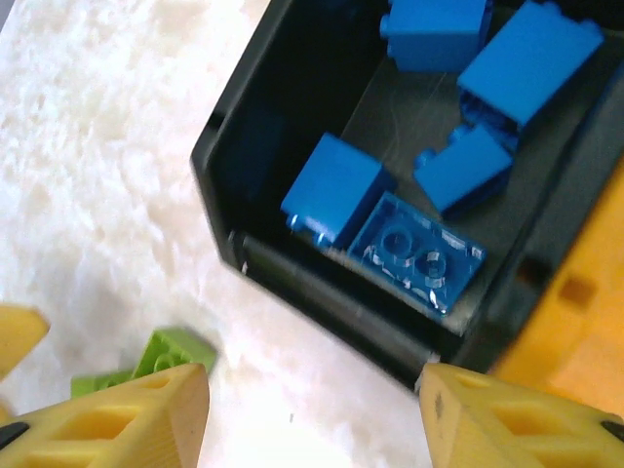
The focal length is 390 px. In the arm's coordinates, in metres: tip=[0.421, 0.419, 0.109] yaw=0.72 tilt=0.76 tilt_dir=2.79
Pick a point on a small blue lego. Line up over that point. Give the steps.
Small blue lego: pixel (432, 34)
Going straight down, the gripper lands at: (379, 358)
Gap right in the image ≈ 0.029 m
Gap up in the image ≈ 0.132 m
Image right, in the arm's axes = (cos(yaw), sin(yaw)) = (cos(0.72), sin(0.72)) = (0.752, 0.659)
Image up, in the arm's axes = (-sin(yaw), cos(yaw)) = (-0.659, 0.752)
Move = gap right × image right + gap up × image up = 0.029 × (0.752, 0.659) + 0.132 × (-0.659, 0.752) = (-0.065, 0.118) m
Goal = tip + move = (0.421, 0.419) + (-0.065, 0.118) = (0.356, 0.537) m
Distance to move = √((-0.065)² + 0.118²) = 0.135 m
Lined up to begin with (within 0.02 m)? 0.135 ≥ 0.02, so no
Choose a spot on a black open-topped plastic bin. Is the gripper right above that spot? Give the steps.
Black open-topped plastic bin: pixel (315, 73)
Going straight down, the gripper lands at: (379, 358)
Gap right in the image ≈ -0.019 m
Gap up in the image ≈ 0.118 m
Image right, in the arm's axes = (cos(yaw), sin(yaw)) = (cos(0.72), sin(0.72)) = (0.752, 0.659)
Image up, in the arm's axes = (-sin(yaw), cos(yaw)) = (-0.659, 0.752)
Move = gap right × image right + gap up × image up = -0.019 × (0.752, 0.659) + 0.118 × (-0.659, 0.752) = (-0.092, 0.076) m
Goal = tip + move = (0.421, 0.419) + (-0.092, 0.076) = (0.329, 0.495) m
Distance to move = √((-0.092)² + 0.076²) = 0.119 m
Lined up (within 0.02 m)? 0.119 ≥ 0.02, so no
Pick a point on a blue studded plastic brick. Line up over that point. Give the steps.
Blue studded plastic brick: pixel (430, 262)
Going straight down, the gripper lands at: (379, 358)
Gap right in the image ≈ 0.020 m
Gap up in the image ≈ 0.037 m
Image right, in the arm's axes = (cos(yaw), sin(yaw)) = (cos(0.72), sin(0.72)) = (0.752, 0.659)
Image up, in the arm's axes = (-sin(yaw), cos(yaw)) = (-0.659, 0.752)
Move = gap right × image right + gap up × image up = 0.020 × (0.752, 0.659) + 0.037 × (-0.659, 0.752) = (-0.009, 0.041) m
Goal = tip + move = (0.421, 0.419) + (-0.009, 0.041) = (0.412, 0.460) m
Distance to move = √((-0.009)² + 0.041²) = 0.042 m
Lined up to begin with (within 0.02 m)? 0.042 ≥ 0.02, so no
